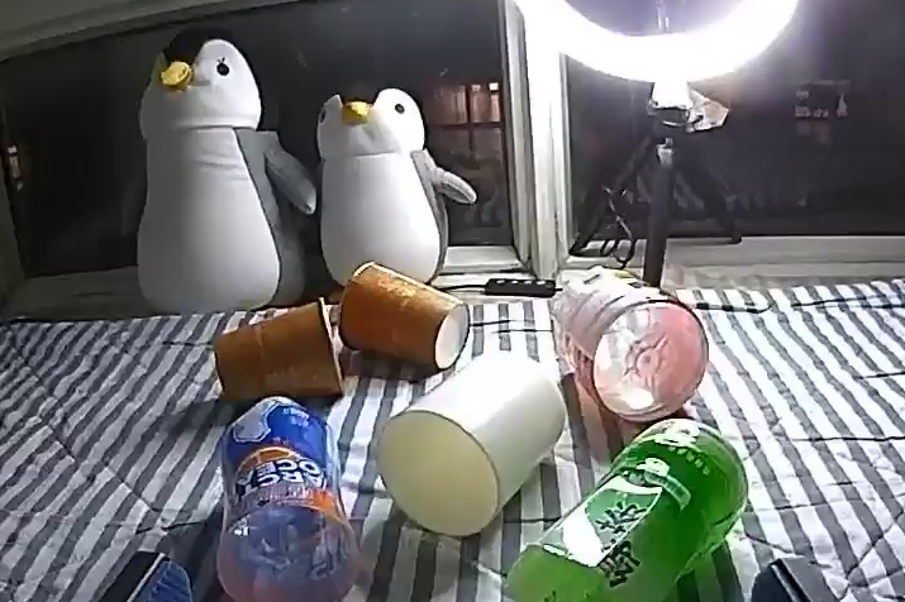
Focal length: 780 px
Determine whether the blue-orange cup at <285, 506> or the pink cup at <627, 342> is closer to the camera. The blue-orange cup
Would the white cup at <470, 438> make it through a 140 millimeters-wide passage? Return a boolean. True
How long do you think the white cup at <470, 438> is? 119 millimeters
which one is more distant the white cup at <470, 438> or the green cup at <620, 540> The white cup
